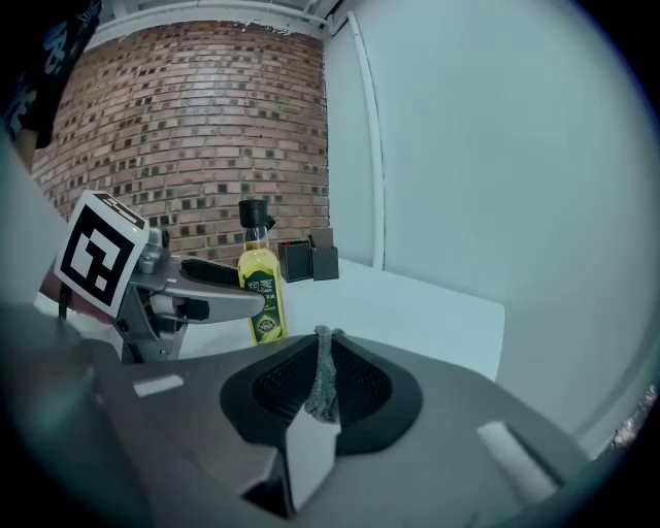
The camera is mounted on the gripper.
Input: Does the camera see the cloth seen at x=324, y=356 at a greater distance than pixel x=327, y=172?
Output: no
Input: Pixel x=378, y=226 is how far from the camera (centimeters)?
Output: 56.1 cm.
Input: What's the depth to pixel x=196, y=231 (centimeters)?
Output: Maybe 57.5 cm.
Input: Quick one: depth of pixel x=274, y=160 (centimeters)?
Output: I'd estimate 68.4 cm.
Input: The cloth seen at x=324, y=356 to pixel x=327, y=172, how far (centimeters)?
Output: The distance is about 93.0 cm.
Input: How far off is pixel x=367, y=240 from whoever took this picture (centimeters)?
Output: The camera is 64.2 cm from pixel x=367, y=240.
